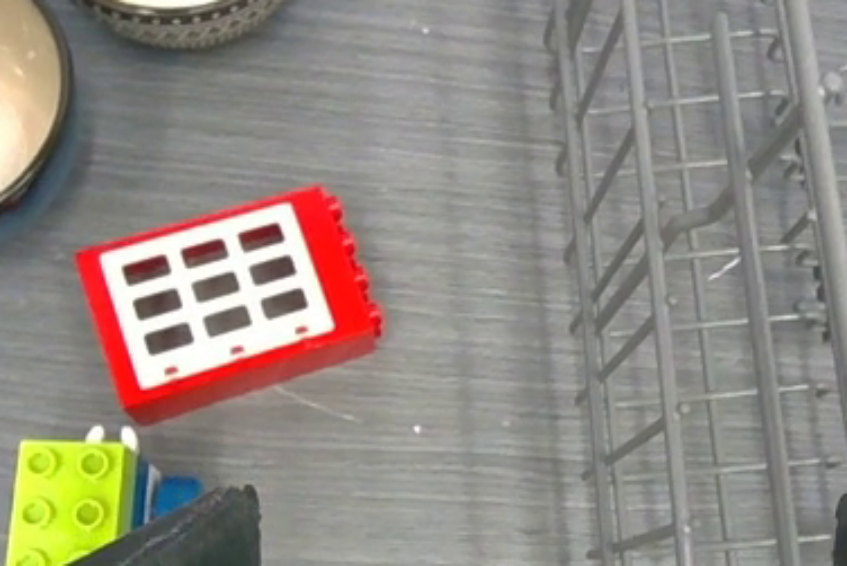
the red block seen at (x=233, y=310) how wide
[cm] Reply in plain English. The real-world width of the red block seen at (x=233, y=310) is close to 6.7 cm.
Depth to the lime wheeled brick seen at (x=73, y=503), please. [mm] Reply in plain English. The lime wheeled brick seen at (x=73, y=503) appears at a camera distance of 305 mm.
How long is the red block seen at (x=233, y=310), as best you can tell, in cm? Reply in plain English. Physically, the red block seen at (x=233, y=310) is about 9.7 cm in length.
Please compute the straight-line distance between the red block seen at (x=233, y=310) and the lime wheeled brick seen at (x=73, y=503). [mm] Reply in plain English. The estimated distance from the lime wheeled brick seen at (x=73, y=503) to the red block seen at (x=233, y=310) is 94 mm.
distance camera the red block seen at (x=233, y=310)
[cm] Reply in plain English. From where the picture was taken, the red block seen at (x=233, y=310) is about 36.4 cm away.
